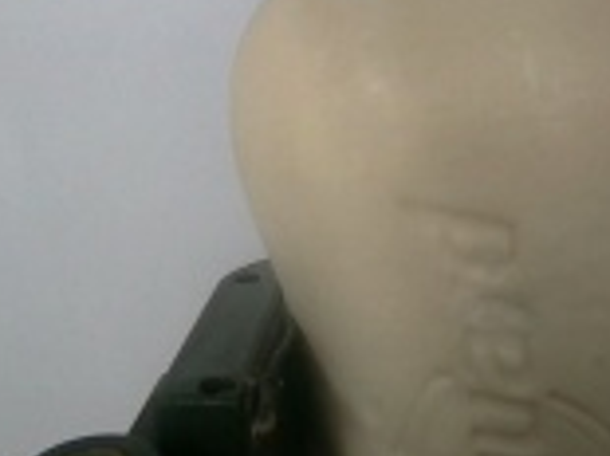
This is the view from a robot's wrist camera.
Query: how far away is point (407,355) from the camera in this shot
Use inches. No need to be exact.
Result: 3
Query: Estimate the camera's range to point (312,84). Use inches. No need to be exact.
Result: 3
Query: how far is it point (127,25) to point (312,84)
Use inches. No need to be exact.
Result: 5
Query: What distance separates point (305,257) from the camera (inches)? No need to be exact.
Result: 3
Query: Which lies at the greater depth: point (127,25) or point (545,300)?
Result: point (127,25)
